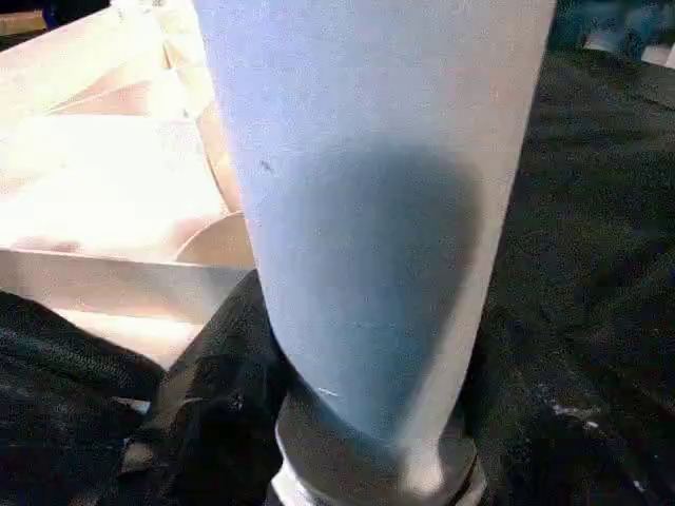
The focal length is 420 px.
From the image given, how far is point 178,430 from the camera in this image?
0.203ft

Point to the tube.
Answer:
(369, 211)
